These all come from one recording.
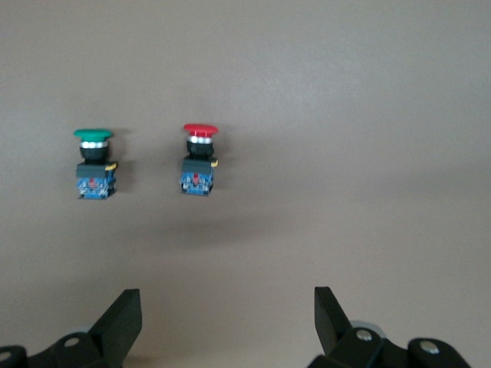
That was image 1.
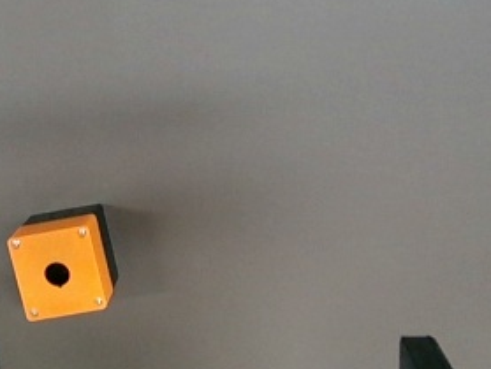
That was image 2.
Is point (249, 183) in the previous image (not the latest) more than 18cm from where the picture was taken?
yes
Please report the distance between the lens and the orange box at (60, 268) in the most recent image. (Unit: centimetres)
approximately 60.7cm
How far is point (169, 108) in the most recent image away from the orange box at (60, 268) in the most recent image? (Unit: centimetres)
approximately 17.1cm
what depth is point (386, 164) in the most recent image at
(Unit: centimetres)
approximately 64.0cm
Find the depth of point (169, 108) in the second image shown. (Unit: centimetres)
approximately 62.3cm
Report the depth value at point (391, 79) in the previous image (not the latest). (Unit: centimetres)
approximately 34.0cm
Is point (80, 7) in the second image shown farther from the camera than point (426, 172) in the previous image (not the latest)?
yes
